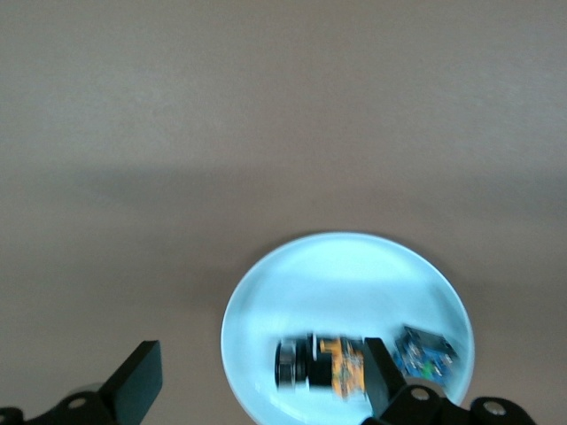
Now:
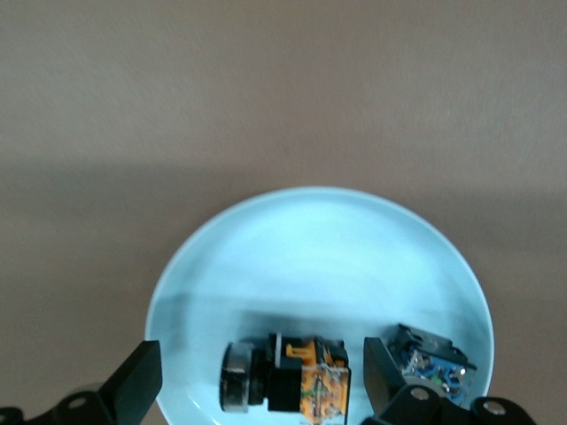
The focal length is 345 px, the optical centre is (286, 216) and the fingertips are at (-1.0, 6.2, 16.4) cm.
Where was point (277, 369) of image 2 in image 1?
[314, 361]
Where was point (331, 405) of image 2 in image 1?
[354, 382]
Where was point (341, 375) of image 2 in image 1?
[359, 362]
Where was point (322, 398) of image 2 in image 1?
[347, 378]
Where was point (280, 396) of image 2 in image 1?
[317, 377]
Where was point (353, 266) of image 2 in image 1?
[367, 284]
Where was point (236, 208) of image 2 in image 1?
[282, 249]
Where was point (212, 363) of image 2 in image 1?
[268, 354]
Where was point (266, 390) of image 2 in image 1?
[307, 372]
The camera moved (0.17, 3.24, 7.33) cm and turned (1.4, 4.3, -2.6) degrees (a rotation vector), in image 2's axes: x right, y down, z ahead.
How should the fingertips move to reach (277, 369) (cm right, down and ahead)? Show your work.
In image 1: (314, 361)
Lens distortion: small
With the camera's turn undone = (314, 361) rotated by (-1.4, -4.3, 2.6) degrees = (281, 371)
Shift in x = 281 - 277 = 4 px, too small to triangulate
Estimated depth ≈ 17.1 cm
Right of the camera = (x - centre x) · depth / focal length = (277 - 286) · 17.1 / 345 = -0.4 cm
Down from the camera = (y - centre y) · depth / focal length = (369 - 216) · 17.1 / 345 = 7.6 cm
From the fingertips = (right, down, depth) - fingertips = (-0.4, 7.6, 17.1) - (-1.0, 6.2, 16.4) = (0.6, 1.4, 0.7) cm
Between the fingers? maybe
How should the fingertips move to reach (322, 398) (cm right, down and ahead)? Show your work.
In image 1: (347, 378)
Lens distortion: small
With the camera's turn undone = (347, 378) rotated by (-1.4, -4.3, 2.6) degrees = (314, 389)
Shift in y = 389 - 398 = -9 px, too small to triangulate
Estimated depth ≈ 17.3 cm
Right of the camera ≈ 1.9 cm
Down from the camera ≈ 9.3 cm
From the fingertips = (right, down, depth) - fingertips = (1.9, 9.3, 17.3) - (-1.0, 6.2, 16.4) = (2.9, 3.1, 0.9) cm
Between the fingers? no
